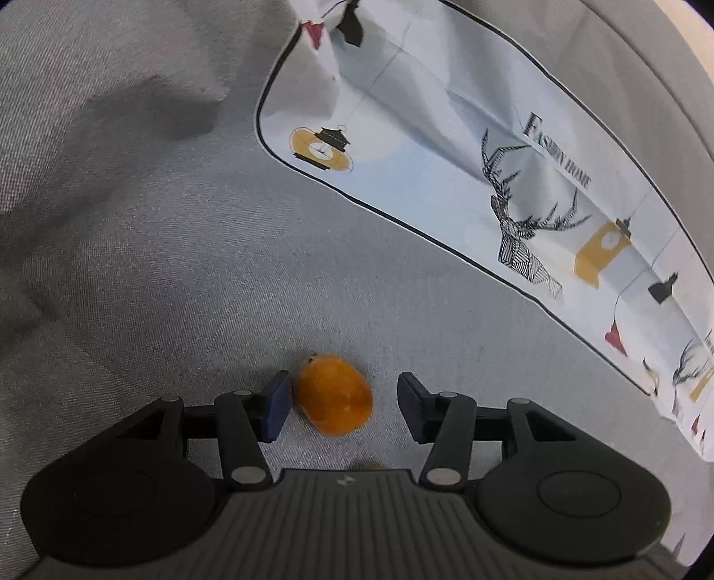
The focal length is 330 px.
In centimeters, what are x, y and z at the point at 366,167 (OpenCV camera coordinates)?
(1.7, -12.9, 30.9)

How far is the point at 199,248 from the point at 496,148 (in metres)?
0.325

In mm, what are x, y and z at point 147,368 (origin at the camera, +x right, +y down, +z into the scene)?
(-99, 34, 141)

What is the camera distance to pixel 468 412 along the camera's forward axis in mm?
89

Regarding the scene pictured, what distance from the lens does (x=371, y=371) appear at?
20.1 centimetres

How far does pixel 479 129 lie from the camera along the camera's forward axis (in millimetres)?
315

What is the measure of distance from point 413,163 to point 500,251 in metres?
0.134

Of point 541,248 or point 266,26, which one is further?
point 541,248

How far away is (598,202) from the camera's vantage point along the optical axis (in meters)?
0.334

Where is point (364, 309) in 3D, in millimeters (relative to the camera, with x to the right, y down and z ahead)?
(11, 7, 221)

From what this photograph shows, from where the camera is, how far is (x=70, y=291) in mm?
122

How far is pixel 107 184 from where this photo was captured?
0.405 feet

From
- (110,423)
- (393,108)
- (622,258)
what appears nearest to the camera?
(110,423)

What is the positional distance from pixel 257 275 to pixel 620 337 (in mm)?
537

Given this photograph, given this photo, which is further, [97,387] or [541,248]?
[541,248]

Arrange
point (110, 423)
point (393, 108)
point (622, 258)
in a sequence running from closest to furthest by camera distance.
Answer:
point (110, 423), point (393, 108), point (622, 258)

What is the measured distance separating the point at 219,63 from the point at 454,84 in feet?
0.852

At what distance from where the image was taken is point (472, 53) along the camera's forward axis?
25.8cm

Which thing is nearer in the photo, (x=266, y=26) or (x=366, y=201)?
(x=266, y=26)

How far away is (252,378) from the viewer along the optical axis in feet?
0.547

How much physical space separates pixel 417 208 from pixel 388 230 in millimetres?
55

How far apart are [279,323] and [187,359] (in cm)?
5.8

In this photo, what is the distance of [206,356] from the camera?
161 millimetres
